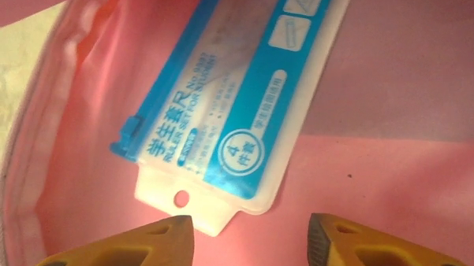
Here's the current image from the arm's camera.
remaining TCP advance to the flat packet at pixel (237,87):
0.076 m
